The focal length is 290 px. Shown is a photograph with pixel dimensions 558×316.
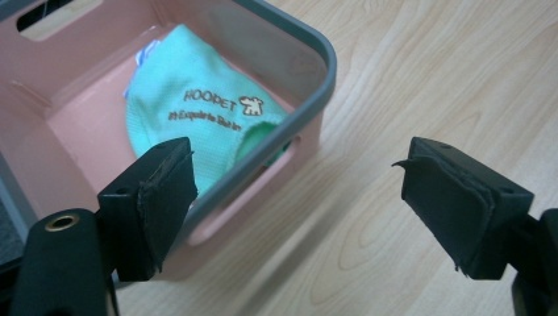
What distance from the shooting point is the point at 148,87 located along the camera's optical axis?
24.8 centimetres

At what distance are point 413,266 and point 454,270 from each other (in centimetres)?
2.6

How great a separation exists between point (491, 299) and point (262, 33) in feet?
0.789

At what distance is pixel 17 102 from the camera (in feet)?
0.879

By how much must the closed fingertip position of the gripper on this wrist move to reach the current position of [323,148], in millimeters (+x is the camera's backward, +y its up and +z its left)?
(-128, 15, -28)

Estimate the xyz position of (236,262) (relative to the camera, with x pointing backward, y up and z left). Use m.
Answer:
(-0.207, -0.076, 0.030)

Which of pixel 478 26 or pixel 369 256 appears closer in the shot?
pixel 369 256

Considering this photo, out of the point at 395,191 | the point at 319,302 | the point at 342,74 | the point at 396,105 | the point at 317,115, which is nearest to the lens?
the point at 317,115

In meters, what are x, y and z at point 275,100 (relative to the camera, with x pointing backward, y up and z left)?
(-0.266, 0.053, 0.002)

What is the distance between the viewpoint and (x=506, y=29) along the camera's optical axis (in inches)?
10.93

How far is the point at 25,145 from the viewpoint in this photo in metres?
0.224

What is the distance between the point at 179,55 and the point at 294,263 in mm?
197

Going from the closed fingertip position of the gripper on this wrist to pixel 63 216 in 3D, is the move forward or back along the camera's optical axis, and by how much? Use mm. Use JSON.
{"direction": "back", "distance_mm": 46}

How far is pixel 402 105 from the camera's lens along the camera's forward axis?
25.1 cm

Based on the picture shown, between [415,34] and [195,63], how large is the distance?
0.219 m

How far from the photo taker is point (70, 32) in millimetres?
273

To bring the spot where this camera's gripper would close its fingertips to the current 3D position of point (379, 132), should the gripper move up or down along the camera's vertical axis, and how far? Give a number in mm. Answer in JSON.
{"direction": "up", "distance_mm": 28}

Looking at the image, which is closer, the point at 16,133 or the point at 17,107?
the point at 16,133

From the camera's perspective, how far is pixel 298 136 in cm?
19.1

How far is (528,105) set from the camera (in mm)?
238

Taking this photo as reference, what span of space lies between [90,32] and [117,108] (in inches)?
3.25

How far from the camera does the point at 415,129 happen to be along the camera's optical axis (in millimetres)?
239

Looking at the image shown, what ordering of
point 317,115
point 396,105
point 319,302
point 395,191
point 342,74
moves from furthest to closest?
1. point 342,74
2. point 396,105
3. point 395,191
4. point 319,302
5. point 317,115

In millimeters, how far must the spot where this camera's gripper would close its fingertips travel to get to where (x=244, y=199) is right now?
76

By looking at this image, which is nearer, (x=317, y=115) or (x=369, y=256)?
(x=317, y=115)

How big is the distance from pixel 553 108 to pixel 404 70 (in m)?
0.121

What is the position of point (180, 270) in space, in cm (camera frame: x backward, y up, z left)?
(-19.7, -7.9, 6.7)
